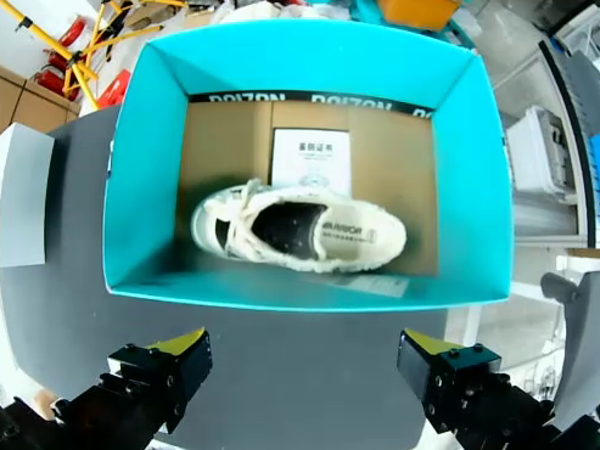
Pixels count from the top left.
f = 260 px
Estimate the camera's range to the teal cardboard shoebox near [136, 180].
A: 24.7 cm B: 13.2 cm
Answer: A
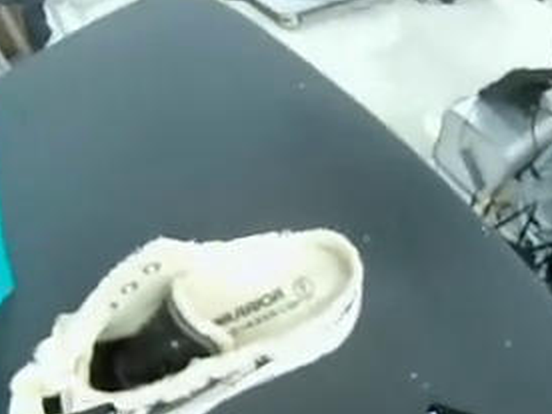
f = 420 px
Estimate the camera's range to the shoe near [201, 325].
A: 21.5 cm B: 10.2 cm C: 4.8 cm
Answer: A
